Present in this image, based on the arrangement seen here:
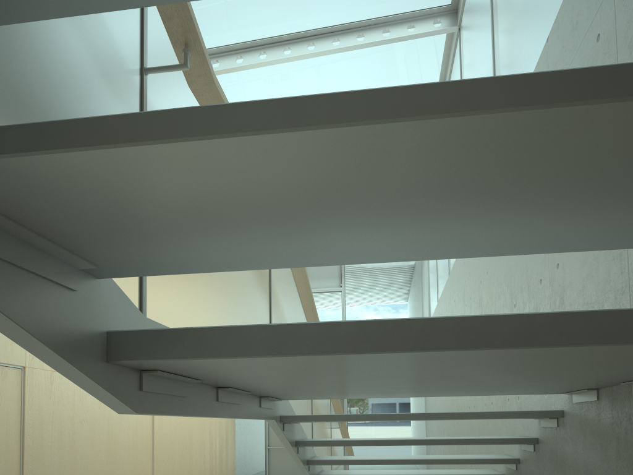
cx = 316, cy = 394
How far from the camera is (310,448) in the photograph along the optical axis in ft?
13.4

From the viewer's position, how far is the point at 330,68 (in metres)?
7.00

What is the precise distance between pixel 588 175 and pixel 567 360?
0.64 m

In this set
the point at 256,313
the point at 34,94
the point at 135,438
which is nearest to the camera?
the point at 34,94

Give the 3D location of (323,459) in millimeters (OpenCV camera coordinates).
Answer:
(54, 486, 3962)

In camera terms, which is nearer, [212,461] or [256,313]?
[256,313]

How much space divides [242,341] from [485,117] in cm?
66

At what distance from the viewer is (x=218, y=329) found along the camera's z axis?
43.3 inches

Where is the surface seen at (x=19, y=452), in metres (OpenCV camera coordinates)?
(-3.10, 0.60, 5.48)

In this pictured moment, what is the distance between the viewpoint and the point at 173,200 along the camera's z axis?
2.40ft

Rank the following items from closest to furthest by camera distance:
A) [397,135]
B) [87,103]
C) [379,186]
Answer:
[397,135] → [379,186] → [87,103]

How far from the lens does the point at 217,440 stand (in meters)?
11.8

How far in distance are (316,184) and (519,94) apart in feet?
0.85

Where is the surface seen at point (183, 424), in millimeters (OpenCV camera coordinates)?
(-2493, 558, 9829)

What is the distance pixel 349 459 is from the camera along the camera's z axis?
3912 millimetres

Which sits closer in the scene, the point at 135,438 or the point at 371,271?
the point at 135,438

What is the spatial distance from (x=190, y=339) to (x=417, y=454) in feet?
39.1

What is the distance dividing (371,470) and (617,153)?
164 inches

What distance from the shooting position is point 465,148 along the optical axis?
61cm

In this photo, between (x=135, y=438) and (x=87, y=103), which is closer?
(x=87, y=103)

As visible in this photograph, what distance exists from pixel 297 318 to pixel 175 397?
2317 millimetres

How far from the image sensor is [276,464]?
13096 mm

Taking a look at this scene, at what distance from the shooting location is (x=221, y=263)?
1.02m
